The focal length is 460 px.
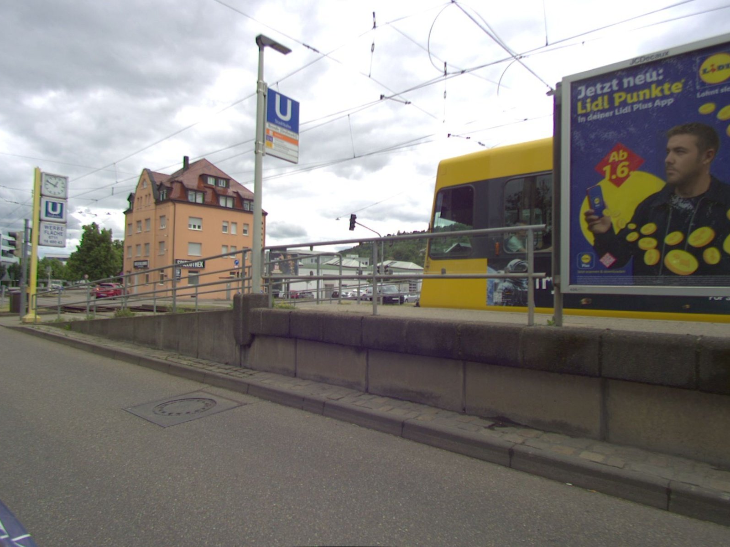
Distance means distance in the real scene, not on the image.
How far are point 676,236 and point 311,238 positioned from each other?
3914 mm

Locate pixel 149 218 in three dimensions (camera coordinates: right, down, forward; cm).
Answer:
(-2806, -697, 5800)

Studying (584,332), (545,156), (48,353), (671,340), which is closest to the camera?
(671,340)

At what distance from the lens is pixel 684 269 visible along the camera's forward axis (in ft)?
11.5

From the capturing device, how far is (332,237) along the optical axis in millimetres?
5668

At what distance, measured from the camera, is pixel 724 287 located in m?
3.34

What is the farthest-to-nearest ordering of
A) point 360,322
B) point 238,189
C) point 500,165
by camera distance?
point 238,189 > point 500,165 > point 360,322

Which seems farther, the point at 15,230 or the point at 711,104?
the point at 15,230

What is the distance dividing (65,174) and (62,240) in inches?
86.2

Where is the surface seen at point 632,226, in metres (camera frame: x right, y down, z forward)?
(2.11, -0.36, 3.70)

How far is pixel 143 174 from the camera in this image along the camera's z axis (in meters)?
60.1

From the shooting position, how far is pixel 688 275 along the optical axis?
347 centimetres

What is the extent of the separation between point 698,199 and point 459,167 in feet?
13.8

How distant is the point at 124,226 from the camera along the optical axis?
64.8 m

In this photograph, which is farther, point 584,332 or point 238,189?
point 238,189

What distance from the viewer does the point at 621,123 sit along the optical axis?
149 inches

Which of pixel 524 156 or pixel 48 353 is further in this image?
pixel 48 353

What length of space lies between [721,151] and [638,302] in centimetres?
276

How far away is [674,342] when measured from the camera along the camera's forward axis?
3.33m

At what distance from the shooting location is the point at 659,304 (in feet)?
18.4

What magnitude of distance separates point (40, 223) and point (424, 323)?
14478 mm

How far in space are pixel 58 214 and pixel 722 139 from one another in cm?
1674

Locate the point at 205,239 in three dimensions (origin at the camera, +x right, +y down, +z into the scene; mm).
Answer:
(-20622, -4295, 57854)
